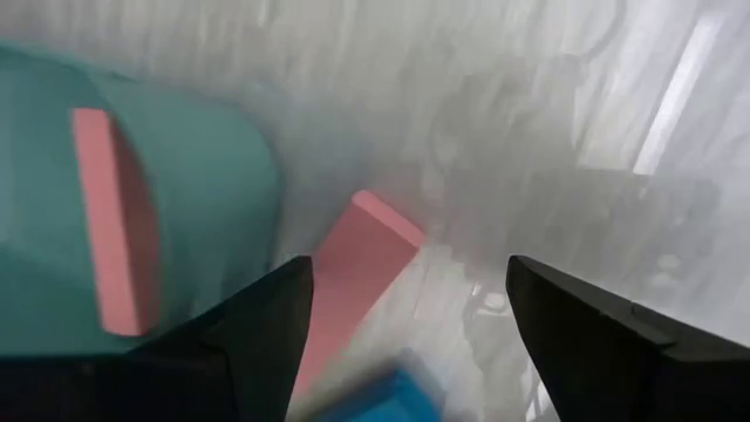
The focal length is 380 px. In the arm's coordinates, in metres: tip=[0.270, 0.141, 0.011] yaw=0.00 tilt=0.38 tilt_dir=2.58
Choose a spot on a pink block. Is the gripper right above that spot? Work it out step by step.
Pink block: pixel (350, 276)
Spot straight below the gripper: (424, 259)
Offset right in the picture ≈ -0.019 m
Offset up in the picture ≈ -0.003 m
Picture right, in the arm's axes = (cos(yaw), sin(yaw)) = (cos(0.00), sin(0.00)) = (1.000, 0.000)
Picture up, in the arm's axes = (-sin(yaw), cos(yaw)) = (0.000, 1.000)
Move = offset right × picture right + offset up × picture up = -0.019 × (1.000, 0.000) + (-0.003) × (0.000, 1.000) = (-0.019, -0.003) m
Target = tip + move = (0.270, 0.141) + (-0.019, -0.003) = (0.251, 0.138) m
Distance to move = √((-0.019)² + (-0.003)²) = 0.019 m
Lined up (within 0.02 m)? 0.019 < 0.02, so yes
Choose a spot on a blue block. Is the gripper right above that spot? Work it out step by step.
Blue block: pixel (375, 397)
Spot straight below the gripper: (424, 259)
Offset right in the picture ≈ -0.015 m
Offset up in the picture ≈ -0.050 m
Picture right, in the arm's axes = (cos(yaw), sin(yaw)) = (cos(0.00), sin(0.00)) = (1.000, 0.000)
Picture up, in the arm's axes = (-sin(yaw), cos(yaw)) = (0.000, 1.000)
Move = offset right × picture right + offset up × picture up = -0.015 × (1.000, 0.000) + (-0.050) × (0.000, 1.000) = (-0.015, -0.050) m
Target = tip + move = (0.270, 0.141) + (-0.015, -0.050) = (0.255, 0.091) m
Distance to move = √((-0.015)² + (-0.050)²) = 0.052 m
Lined up (within 0.02 m)? 0.052 ≥ 0.02, so no
